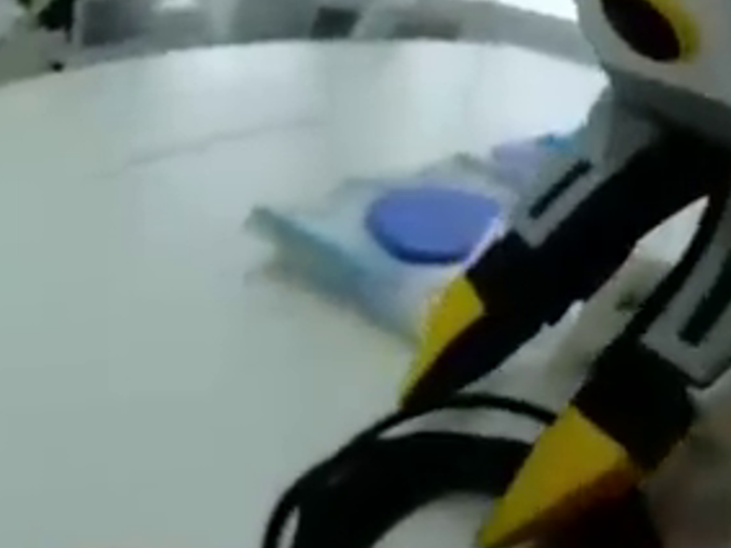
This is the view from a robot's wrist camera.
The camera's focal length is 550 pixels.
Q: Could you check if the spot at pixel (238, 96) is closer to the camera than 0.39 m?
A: no
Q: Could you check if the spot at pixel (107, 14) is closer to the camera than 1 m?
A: no
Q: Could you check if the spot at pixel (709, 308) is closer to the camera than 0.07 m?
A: no
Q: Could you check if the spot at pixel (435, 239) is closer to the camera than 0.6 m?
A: yes
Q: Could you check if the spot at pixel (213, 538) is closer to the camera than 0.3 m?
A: yes
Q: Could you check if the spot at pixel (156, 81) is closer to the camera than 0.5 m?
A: no
